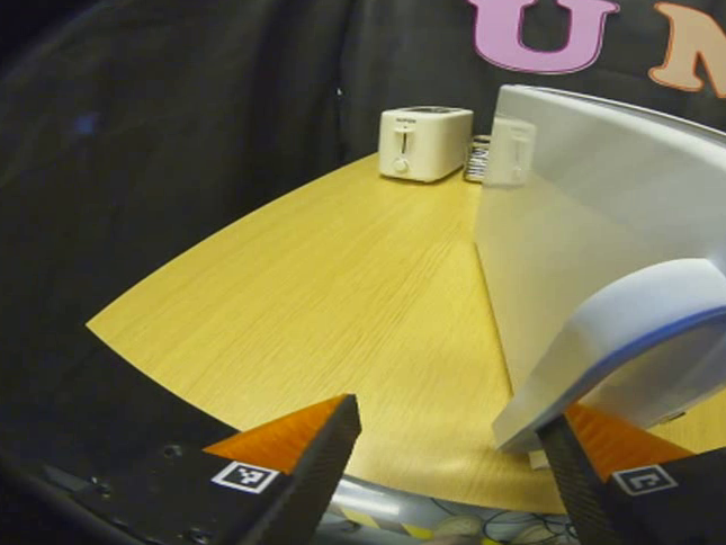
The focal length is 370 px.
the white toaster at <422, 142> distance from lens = 56cm
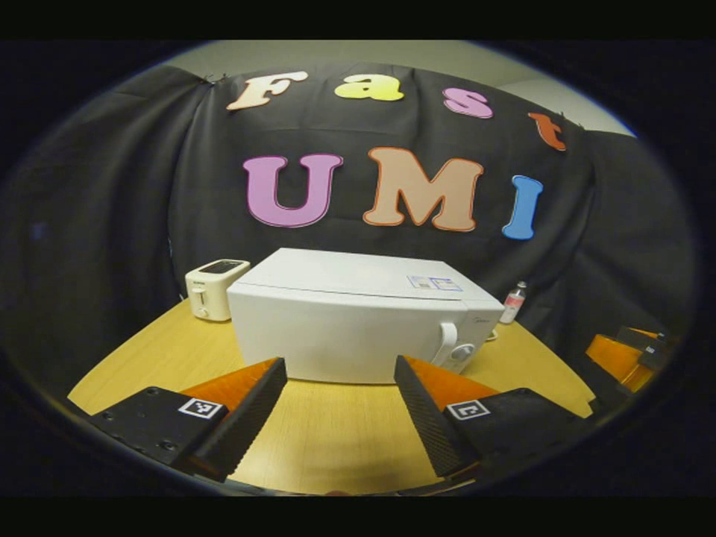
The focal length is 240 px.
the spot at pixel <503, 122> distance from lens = 53cm
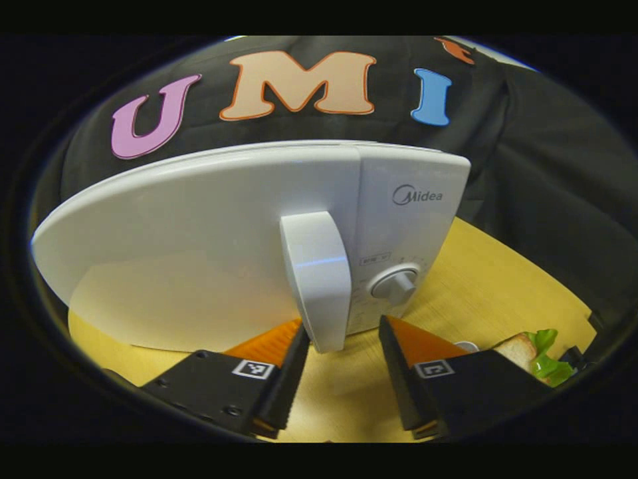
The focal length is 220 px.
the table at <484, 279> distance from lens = 29cm
